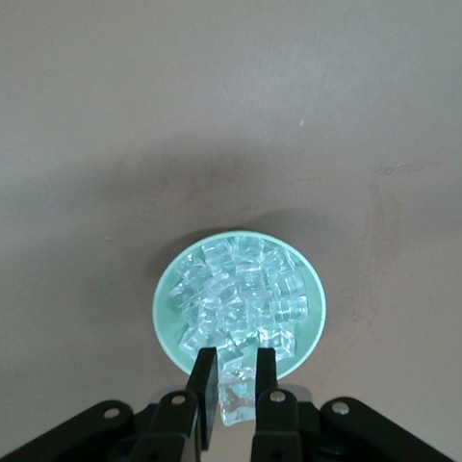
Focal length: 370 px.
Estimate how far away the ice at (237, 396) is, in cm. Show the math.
Physical size ≈ 2.4 cm
Edges: (237, 371), (237, 423)
Size in pixels = 423 − 371 = 52 px
Depth = focal length × physical size / size in pixels = 370 × 2.4 / 52 = 17.1 cm
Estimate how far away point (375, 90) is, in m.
0.301
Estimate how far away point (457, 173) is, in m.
0.323
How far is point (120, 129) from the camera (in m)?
0.298
